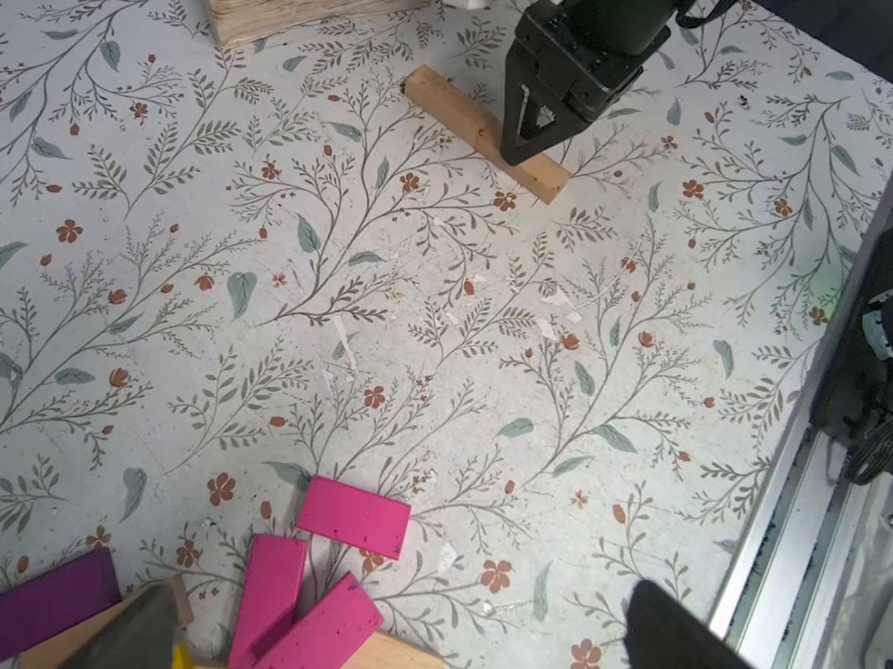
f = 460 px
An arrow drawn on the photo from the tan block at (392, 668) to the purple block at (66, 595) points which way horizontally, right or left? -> left
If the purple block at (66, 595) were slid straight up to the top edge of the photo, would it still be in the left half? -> yes
